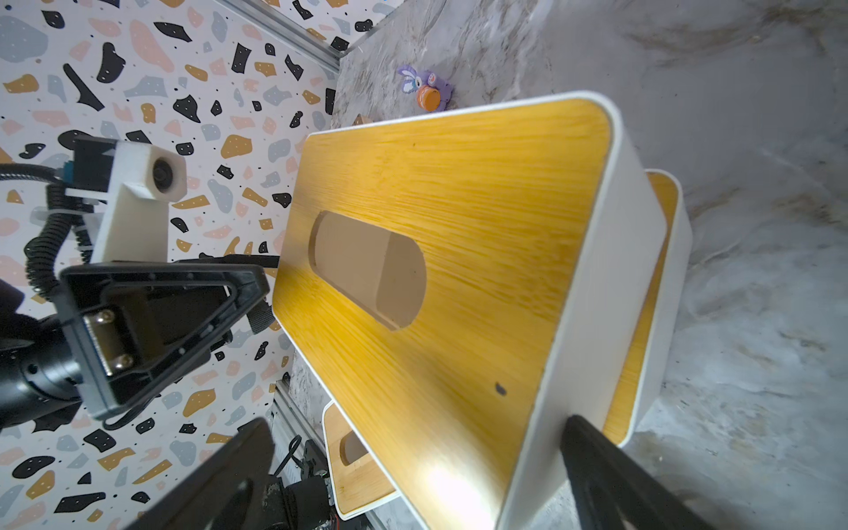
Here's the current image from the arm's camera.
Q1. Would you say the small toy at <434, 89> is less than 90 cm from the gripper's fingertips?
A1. yes

